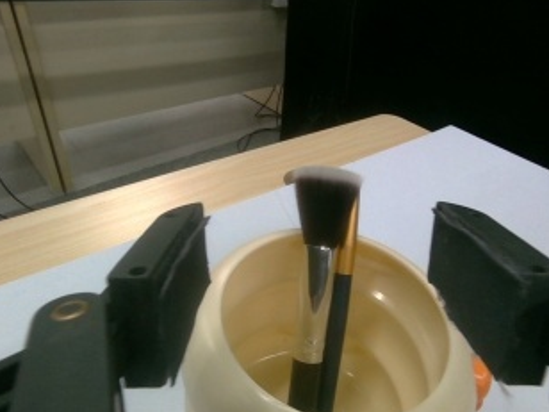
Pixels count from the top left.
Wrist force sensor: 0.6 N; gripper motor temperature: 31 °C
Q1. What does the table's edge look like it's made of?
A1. Light-coloured wood

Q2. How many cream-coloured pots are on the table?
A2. There is one cream-coloured pot.

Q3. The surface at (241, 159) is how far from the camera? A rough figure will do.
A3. 17 inches

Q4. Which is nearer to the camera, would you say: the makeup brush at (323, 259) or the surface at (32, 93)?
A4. The makeup brush at (323, 259)

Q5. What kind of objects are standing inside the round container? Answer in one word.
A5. Brushes

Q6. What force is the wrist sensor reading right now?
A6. The wrist force sensor reads 0.6 N.

